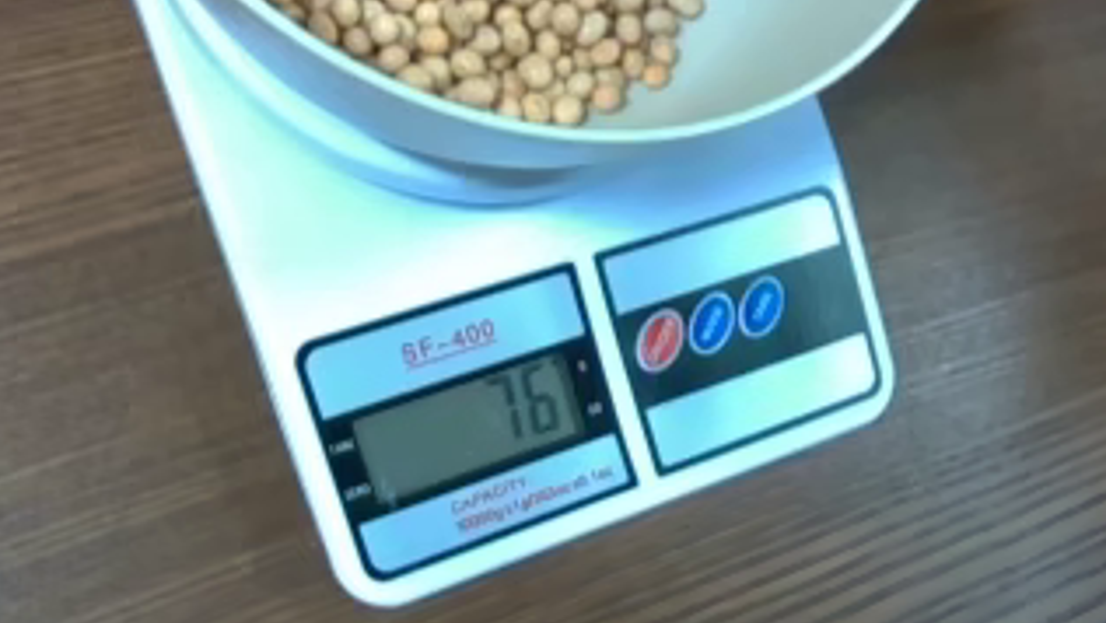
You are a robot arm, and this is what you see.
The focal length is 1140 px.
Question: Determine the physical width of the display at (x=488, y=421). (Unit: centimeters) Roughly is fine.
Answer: About 2cm

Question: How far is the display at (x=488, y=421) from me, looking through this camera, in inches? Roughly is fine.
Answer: About 10in

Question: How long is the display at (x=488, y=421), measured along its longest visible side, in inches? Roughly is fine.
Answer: About 2in

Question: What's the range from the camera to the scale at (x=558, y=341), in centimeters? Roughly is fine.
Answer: About 26cm

